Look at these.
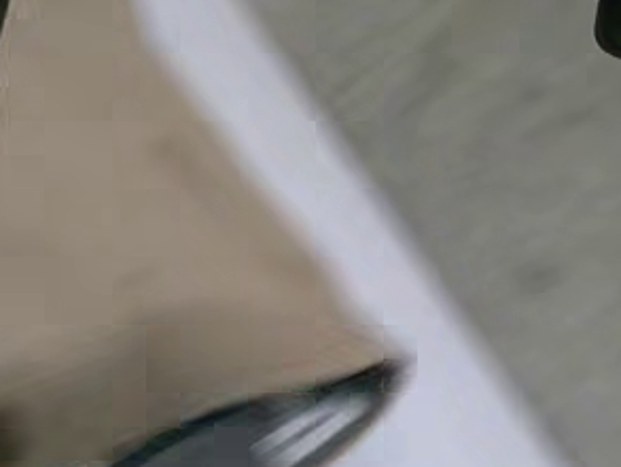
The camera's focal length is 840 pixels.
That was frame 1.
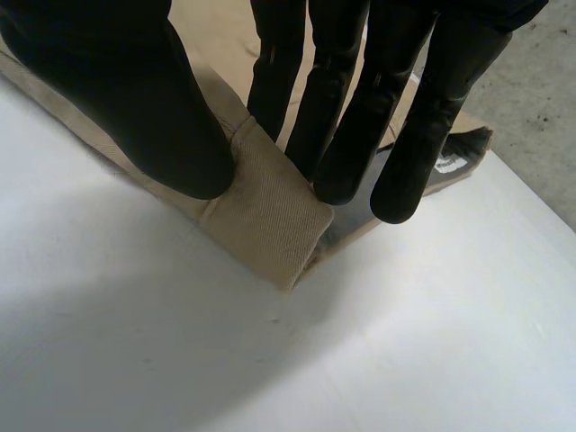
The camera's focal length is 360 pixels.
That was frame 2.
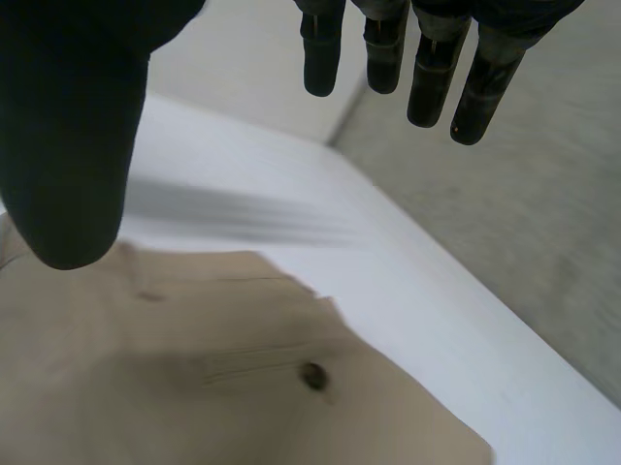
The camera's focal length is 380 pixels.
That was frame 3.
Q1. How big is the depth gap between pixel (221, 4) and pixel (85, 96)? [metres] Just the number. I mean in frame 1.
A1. 0.266

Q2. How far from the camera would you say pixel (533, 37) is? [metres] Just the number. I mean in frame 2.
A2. 0.509

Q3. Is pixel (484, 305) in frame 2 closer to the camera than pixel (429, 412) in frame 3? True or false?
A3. true

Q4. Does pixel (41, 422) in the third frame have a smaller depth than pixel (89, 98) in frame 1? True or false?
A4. true

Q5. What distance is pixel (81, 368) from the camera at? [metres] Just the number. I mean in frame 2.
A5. 0.124

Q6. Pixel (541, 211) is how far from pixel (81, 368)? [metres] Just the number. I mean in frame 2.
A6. 0.535

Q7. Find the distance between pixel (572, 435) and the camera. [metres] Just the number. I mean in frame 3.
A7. 0.414

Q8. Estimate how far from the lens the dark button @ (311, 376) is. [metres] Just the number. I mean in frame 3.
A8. 0.296

